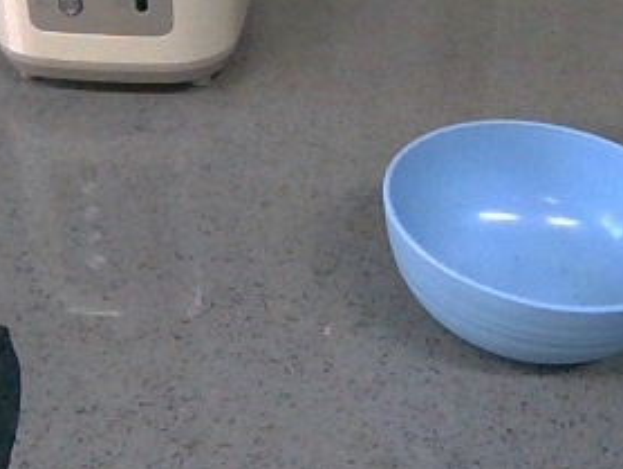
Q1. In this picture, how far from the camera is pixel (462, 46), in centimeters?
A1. 63.0 cm or so.

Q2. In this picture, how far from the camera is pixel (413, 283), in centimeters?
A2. 35.7 cm or so.

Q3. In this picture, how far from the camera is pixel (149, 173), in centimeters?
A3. 47.3 cm or so.

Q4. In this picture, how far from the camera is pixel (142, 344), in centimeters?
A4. 36.8 cm or so.

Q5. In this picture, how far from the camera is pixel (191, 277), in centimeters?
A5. 40.4 cm or so.

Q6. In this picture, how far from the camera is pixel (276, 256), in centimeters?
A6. 41.9 cm or so.

